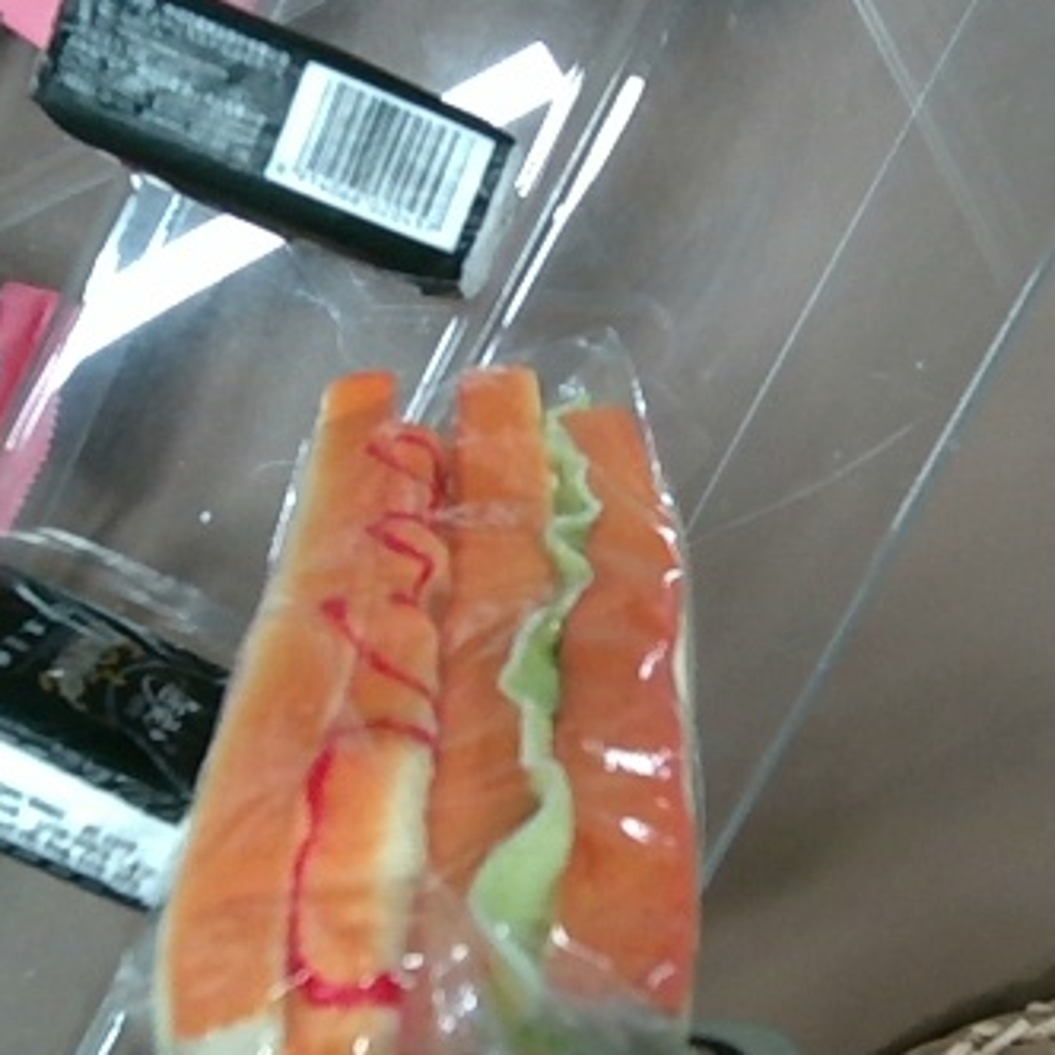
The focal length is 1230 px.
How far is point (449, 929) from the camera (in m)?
0.103
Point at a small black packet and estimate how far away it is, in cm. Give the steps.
Pixel: (258, 122)
Edge pixels: (52, 36), (487, 214)
Apparent span = √((487 - 52)² + (214 - 36)²) = 470 px
Real span ≈ 7.4 cm
Distance from the camera = focal length × real span / apparent span = 1230 × 7.4 / 470 = 19.4 cm
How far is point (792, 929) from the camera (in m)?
0.368
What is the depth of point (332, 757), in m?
0.117
